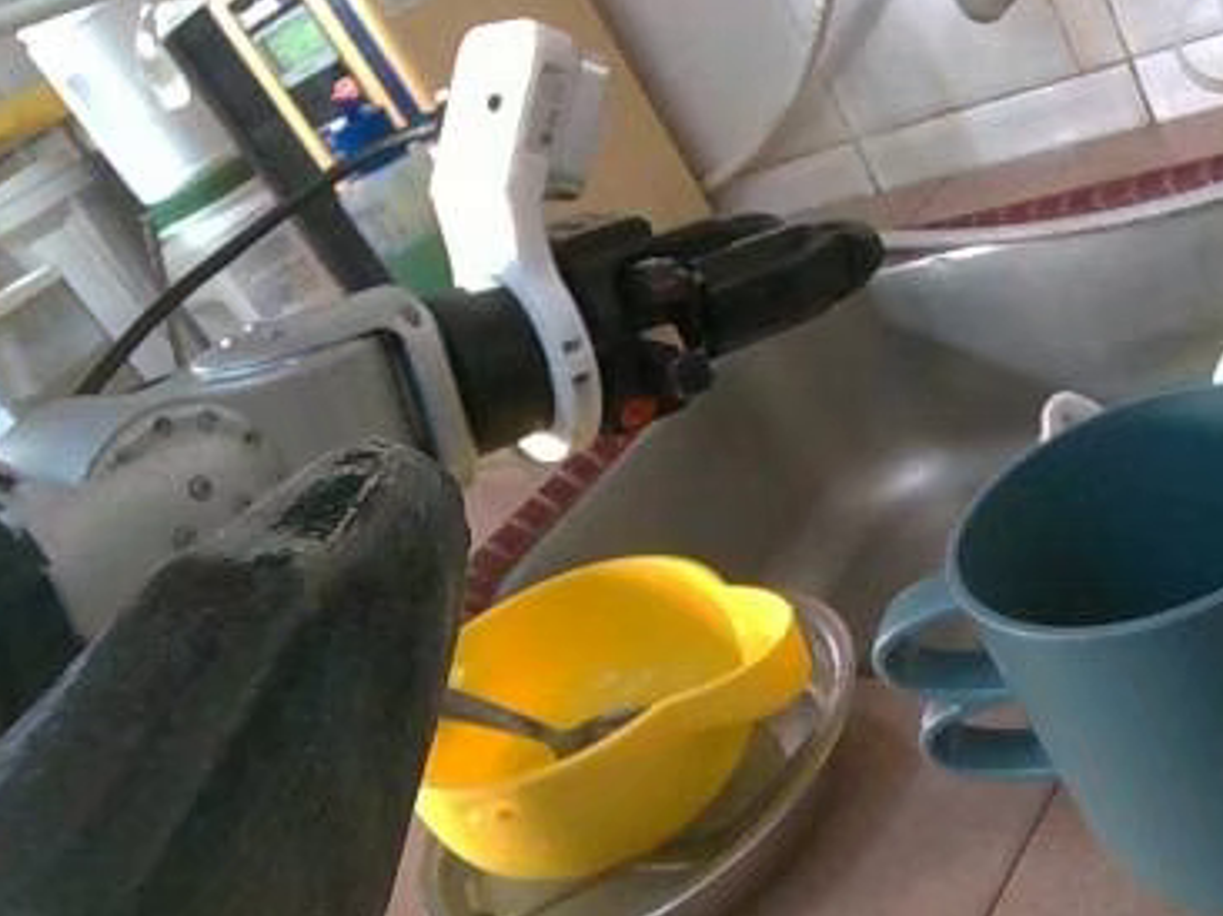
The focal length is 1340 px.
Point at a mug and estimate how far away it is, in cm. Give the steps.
Pixel: (1141, 573)
Endpoints: (1102, 417), (1155, 889)
Size in pixels = sqrt((1155 - 1102)^2 + (889 - 417)^2) = 475 px
Actual size ≈ 10.2 cm
Depth = focal length * actual size / size in pixels = 1340 * 10.2 / 475 = 28.8 cm
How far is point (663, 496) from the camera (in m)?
0.740
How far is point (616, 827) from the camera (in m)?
0.356
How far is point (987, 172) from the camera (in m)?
0.786
